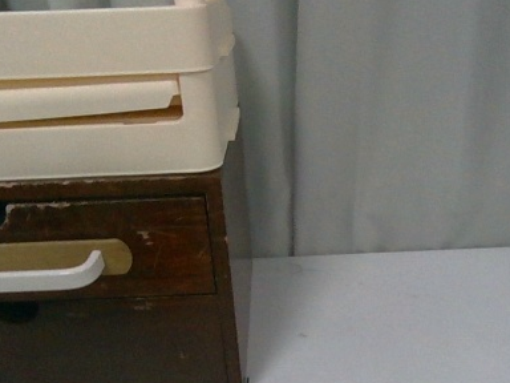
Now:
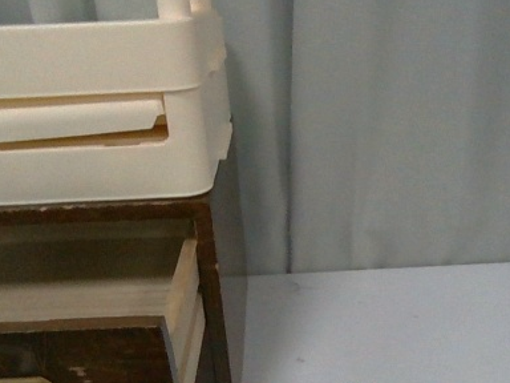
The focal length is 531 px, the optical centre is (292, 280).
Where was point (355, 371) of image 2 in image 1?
[355, 346]
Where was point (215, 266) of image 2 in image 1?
[225, 238]
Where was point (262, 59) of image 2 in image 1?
[268, 48]
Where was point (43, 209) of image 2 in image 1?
[65, 183]
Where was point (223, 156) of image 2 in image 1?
[232, 137]
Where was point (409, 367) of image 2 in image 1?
[407, 343]
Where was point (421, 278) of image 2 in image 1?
[420, 262]
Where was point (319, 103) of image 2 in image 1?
[322, 91]
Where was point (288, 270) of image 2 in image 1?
[292, 253]
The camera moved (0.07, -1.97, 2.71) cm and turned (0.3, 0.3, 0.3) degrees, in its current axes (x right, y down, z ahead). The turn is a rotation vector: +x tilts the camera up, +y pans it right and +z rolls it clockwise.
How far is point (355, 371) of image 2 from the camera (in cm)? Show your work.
Same point in image 1: (355, 346)
Lens distortion: small
With the camera's turn undone = (355, 346) rotated by (-0.3, -0.3, -0.3) degrees = (353, 348)
Shift in y = 348 - 371 = -23 px
Pixels from centre = 348 - 280 = 68 px
Depth = (focal length * move down - pixels from centre * move ahead) / shift = (531 * (-1.97) - 68 * 2.71) / (-23) = (-1046.07 - 184.28) / (-23) = -1230.35 / (-23) = 53.5 cm
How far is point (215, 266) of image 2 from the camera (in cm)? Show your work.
Same point in image 1: (225, 238)
Lens distortion: small
With the camera's turn undone = (225, 238) rotated by (-0.3, -0.3, -0.3) degrees = (222, 241)
Shift in y = 241 - 266 = -25 px
Pixels from centre = 241 - 280 = -39 px
Depth = (focal length * move down - pixels from centre * move ahead) / shift = (531 * (-1.97) - (-39) * 2.71) / (-25) = (-1046.07 - (-105.69)) / (-25) = -940.38 / (-25) = 37.6 cm
